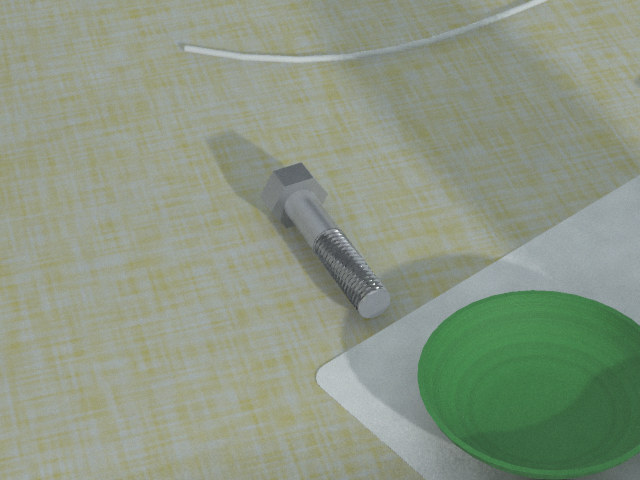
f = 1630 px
(1) Estimate the distance from the camera to the bowl at pixel (536, 383).
Solution: 83.9cm.
(2) Could you tell me how far apart the bowl at pixel (536, 383) and the spot at pixel (598, 180) really are?
Solution: 17.8cm.
(3) What distance separates the spot at pixel (470, 410) from the camera?
Solution: 82.5cm.
